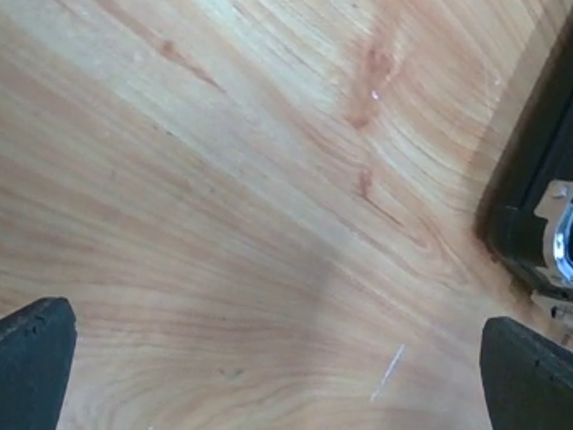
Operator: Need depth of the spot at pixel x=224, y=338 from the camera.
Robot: Approximately 193 mm
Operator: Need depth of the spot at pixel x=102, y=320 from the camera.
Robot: Approximately 170 mm
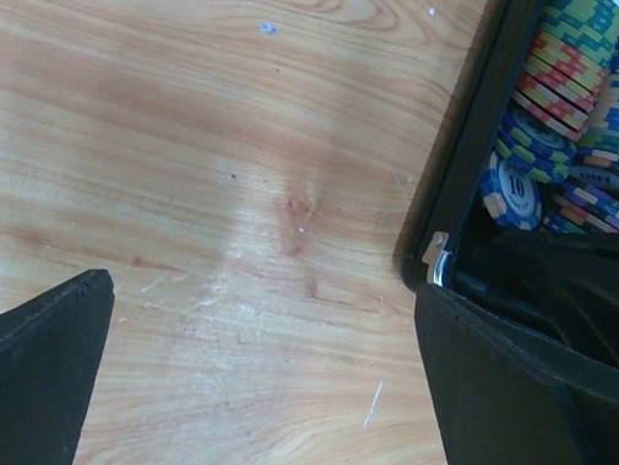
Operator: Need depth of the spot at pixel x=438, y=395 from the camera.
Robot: Approximately 131 mm
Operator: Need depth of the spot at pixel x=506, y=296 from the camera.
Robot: Approximately 233 mm
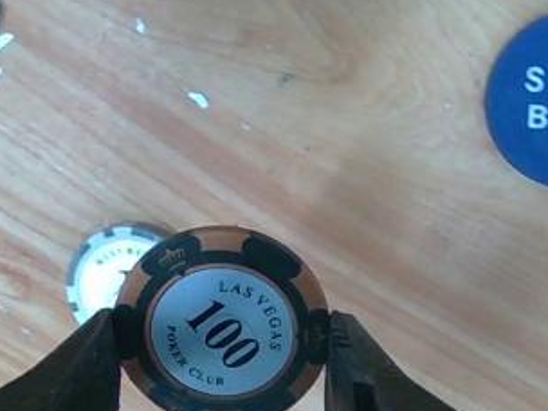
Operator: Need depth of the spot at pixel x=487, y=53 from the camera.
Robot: Approximately 213 mm
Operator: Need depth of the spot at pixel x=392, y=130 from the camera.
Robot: Approximately 220 mm
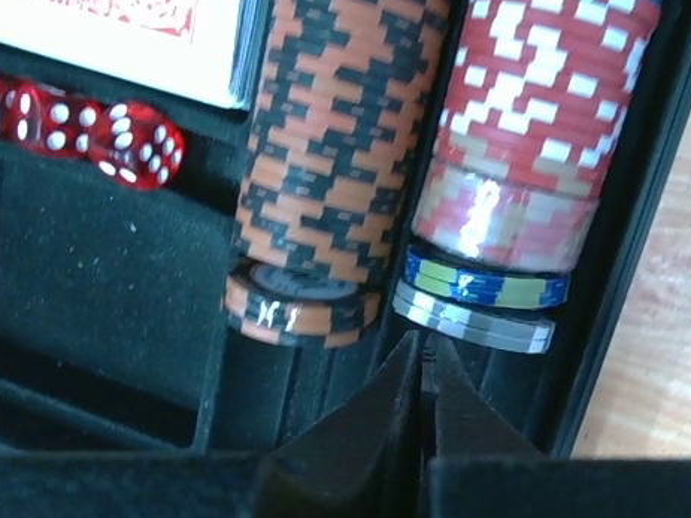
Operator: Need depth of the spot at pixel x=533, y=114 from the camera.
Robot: Approximately 123 mm
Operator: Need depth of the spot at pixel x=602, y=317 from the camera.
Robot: Approximately 144 mm
